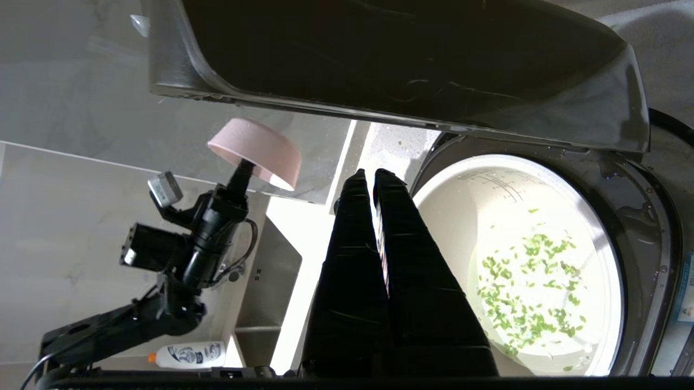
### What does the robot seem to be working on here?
Looks like cooking, probably adding ingredients from a bowl to the open cooker.

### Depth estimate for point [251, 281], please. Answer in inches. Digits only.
54.2

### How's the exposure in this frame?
Uneven, with blown-out white patches near the middle and very dark gripper fingers.

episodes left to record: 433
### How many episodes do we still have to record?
433 episodes

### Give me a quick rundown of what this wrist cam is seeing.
The view is sideways over a grey counter, with black gripper fingers in front of a cooker whose dark lid is open. The light-coloured inner pot holds chopped green bits in a pale mixture. Another black robot arm is holding a pink bowl, and a white bottle with an orange cap lies near the edge.

